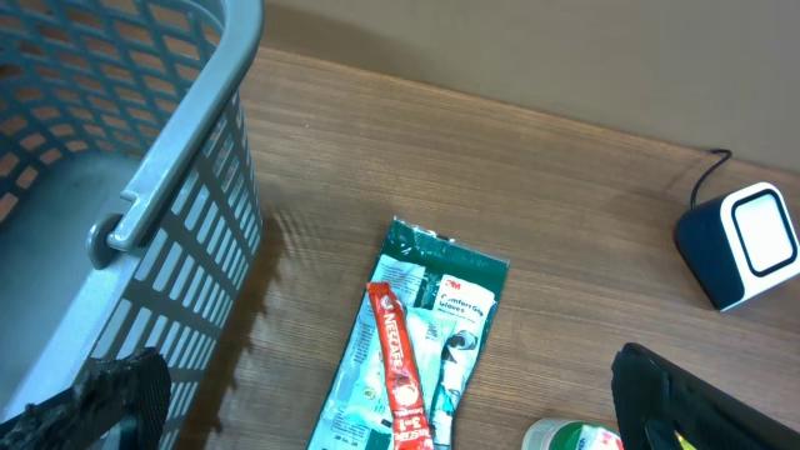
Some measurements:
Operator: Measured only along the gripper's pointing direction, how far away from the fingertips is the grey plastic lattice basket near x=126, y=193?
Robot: 0.08 metres
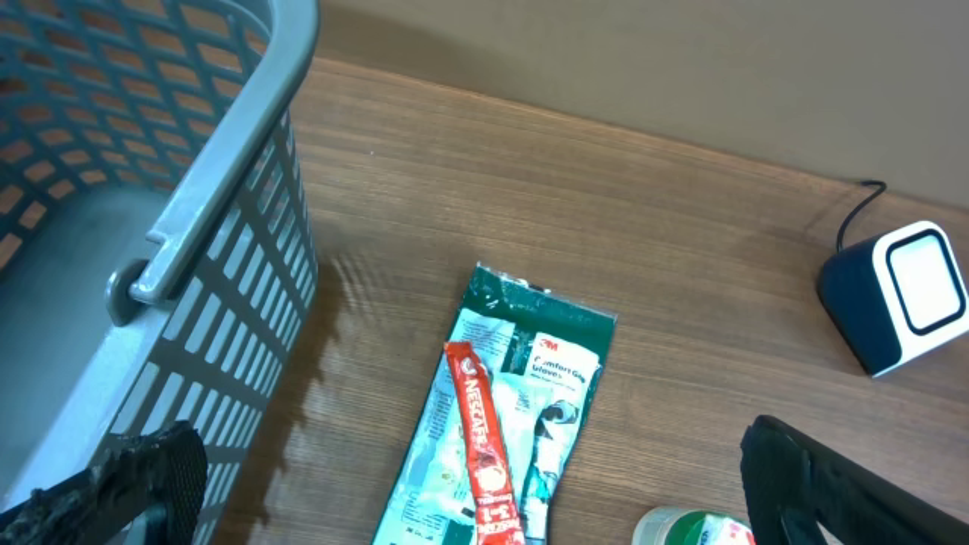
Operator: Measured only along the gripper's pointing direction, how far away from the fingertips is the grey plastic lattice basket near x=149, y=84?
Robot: 0.30 metres
